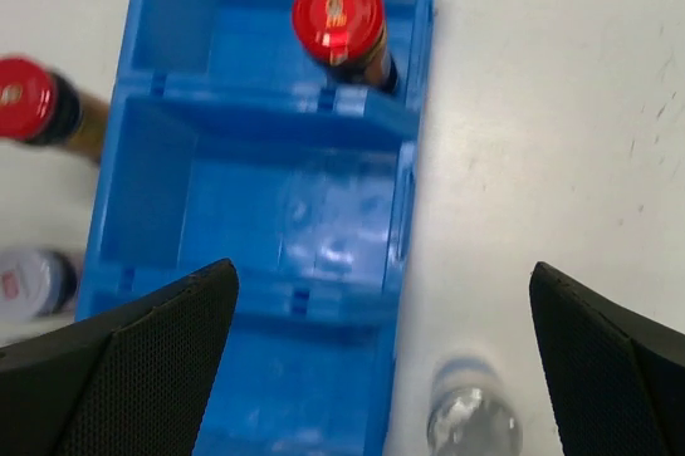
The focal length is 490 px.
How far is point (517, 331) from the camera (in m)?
0.446
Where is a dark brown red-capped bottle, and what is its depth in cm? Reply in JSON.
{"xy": [43, 111], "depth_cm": 36.1}
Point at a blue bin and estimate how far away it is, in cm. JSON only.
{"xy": [249, 160], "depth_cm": 47.9}
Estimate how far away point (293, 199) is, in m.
0.472
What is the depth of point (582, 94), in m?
0.461
